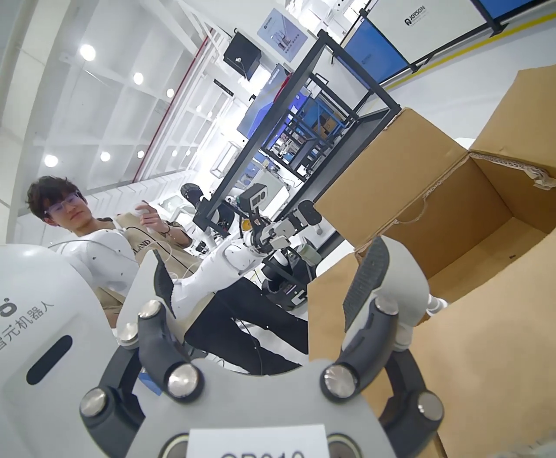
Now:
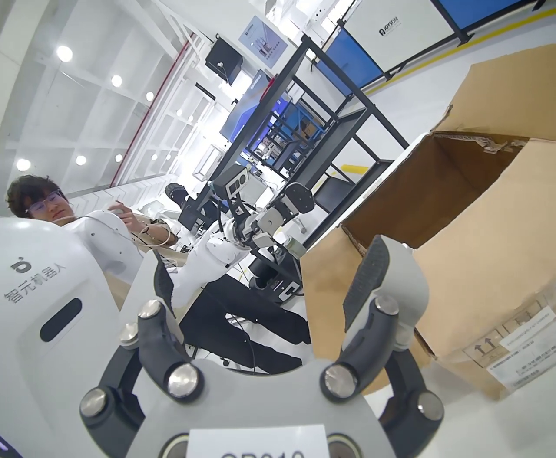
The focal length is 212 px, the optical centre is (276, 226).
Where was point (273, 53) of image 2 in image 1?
[292, 46]
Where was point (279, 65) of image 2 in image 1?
[298, 59]
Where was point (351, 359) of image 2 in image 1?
on the gripper
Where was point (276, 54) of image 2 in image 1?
[295, 47]
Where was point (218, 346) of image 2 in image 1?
[227, 353]
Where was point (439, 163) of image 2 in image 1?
[474, 186]
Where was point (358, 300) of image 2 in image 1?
on the gripper
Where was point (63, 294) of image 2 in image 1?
[51, 333]
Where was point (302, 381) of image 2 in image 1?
on the gripper
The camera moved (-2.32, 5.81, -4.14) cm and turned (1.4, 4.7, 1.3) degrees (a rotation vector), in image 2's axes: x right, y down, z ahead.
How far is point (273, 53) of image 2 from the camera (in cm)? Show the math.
In image 1: (292, 46)
Lens distortion: too large to triangulate
Depth ≈ 350.5 cm
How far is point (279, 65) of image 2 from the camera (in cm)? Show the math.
In image 1: (298, 59)
Lens distortion: too large to triangulate
Depth ≈ 359.0 cm
